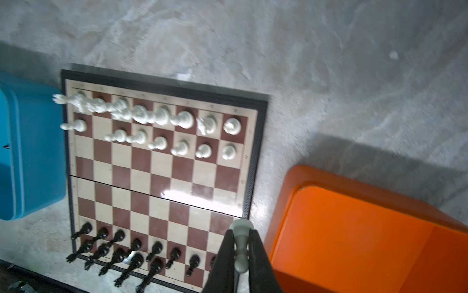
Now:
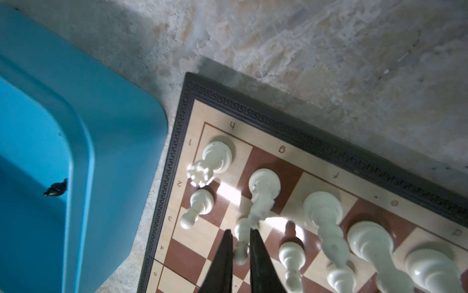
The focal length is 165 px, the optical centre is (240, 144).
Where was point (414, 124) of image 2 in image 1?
[149, 65]
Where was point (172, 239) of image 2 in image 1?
[76, 156]
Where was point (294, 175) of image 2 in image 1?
[109, 97]
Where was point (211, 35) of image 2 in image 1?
[72, 53]
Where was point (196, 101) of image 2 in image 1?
[66, 79]
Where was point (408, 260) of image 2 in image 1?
[155, 116]
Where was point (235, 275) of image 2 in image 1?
[107, 163]
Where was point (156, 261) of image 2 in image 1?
[72, 176]
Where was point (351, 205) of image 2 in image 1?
[131, 102]
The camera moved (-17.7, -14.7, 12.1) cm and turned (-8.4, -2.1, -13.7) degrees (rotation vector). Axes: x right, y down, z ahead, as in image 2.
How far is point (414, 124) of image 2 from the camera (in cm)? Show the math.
Same point in image 1: (149, 65)
Lens distortion: small, but non-square pixels can throw off triangulation
Depth by eye ≈ 8.7 cm
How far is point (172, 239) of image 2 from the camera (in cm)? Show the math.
Same point in image 1: (76, 156)
Lens distortion: small, but non-square pixels can throw off triangulation
Depth by eye ≈ 13.0 cm
